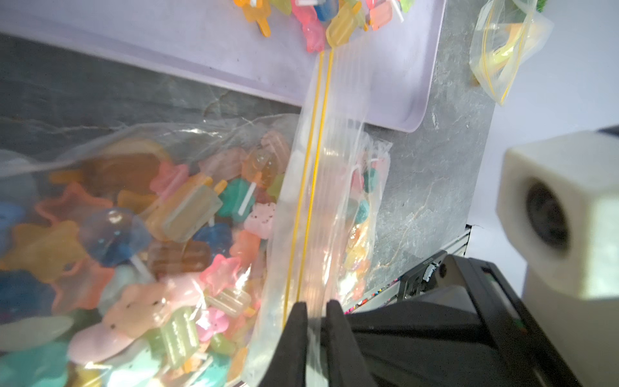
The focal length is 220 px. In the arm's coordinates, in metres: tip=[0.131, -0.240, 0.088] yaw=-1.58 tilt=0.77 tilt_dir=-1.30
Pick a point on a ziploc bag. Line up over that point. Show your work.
Ziploc bag: pixel (134, 243)
Going straight down, the gripper lands at: (311, 313)
Offset right in the picture ≈ -0.052 m
Offset up in the picture ≈ 0.032 m
Picture right, in the arm's axes = (cos(yaw), sin(yaw)) = (cos(-1.58), sin(-1.58)) = (-0.009, -1.000)
Picture up, in the arm's axes = (-sin(yaw), cos(yaw)) = (1.000, -0.009)
Move = offset right · picture right + offset up · picture up = -0.052 · (-0.009, -1.000) + 0.032 · (1.000, -0.009) = (0.032, 0.052) m
Goal = tip + move = (0.131, -0.240) + (0.032, 0.052) = (0.163, -0.188) m
Distance to move = √(0.032² + 0.052²) = 0.061 m
Lined up to begin with (within 0.02 m)? 0.061 ≥ 0.02, so no
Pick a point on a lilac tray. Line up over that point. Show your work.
Lilac tray: pixel (194, 39)
Going straight down, the gripper lands at: (311, 313)
Offset right in the picture ≈ -0.014 m
Offset up in the picture ≈ 0.112 m
Picture right, in the arm's axes = (cos(yaw), sin(yaw)) = (cos(-1.58), sin(-1.58)) = (-0.009, -1.000)
Picture up, in the arm's axes = (-sin(yaw), cos(yaw)) = (1.000, -0.009)
Move = offset right · picture right + offset up · picture up = -0.014 · (-0.009, -1.000) + 0.112 · (1.000, -0.009) = (0.112, 0.013) m
Goal = tip + move = (0.131, -0.240) + (0.112, 0.013) = (0.243, -0.227) m
Distance to move = √(0.112² + 0.013²) = 0.113 m
Lined up to begin with (within 0.02 m)? 0.113 ≥ 0.02, so no
